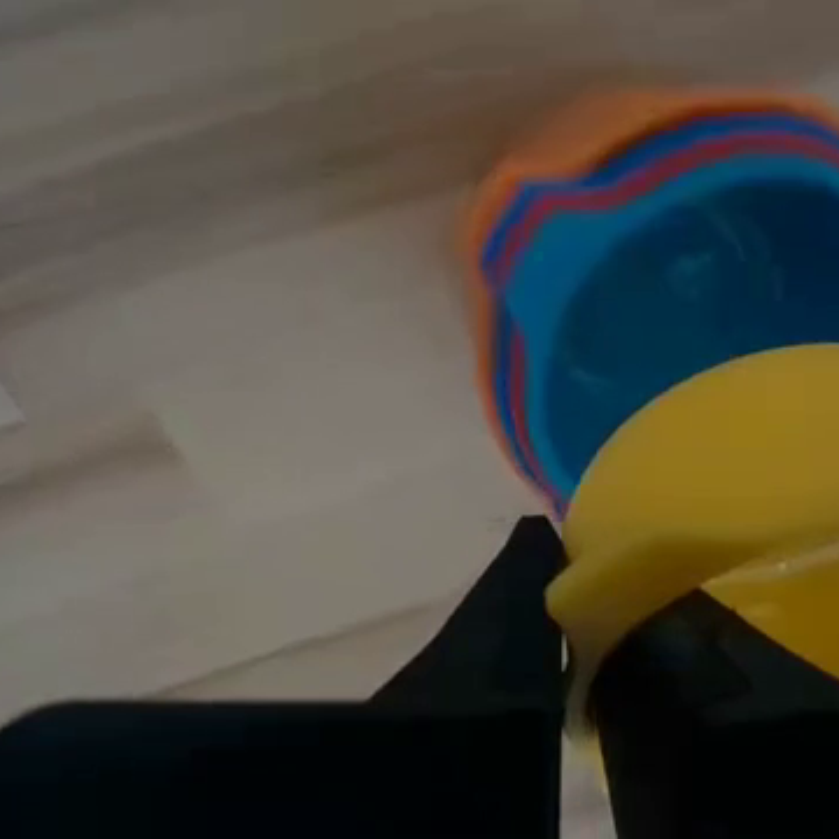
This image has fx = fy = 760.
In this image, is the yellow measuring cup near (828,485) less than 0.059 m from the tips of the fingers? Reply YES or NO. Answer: YES.
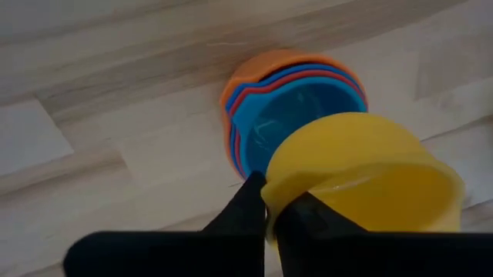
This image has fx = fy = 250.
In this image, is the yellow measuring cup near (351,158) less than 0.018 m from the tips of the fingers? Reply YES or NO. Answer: NO.
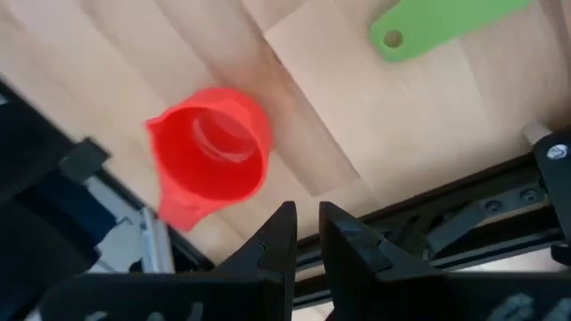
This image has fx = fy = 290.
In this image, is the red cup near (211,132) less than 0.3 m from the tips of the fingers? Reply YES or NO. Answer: YES.
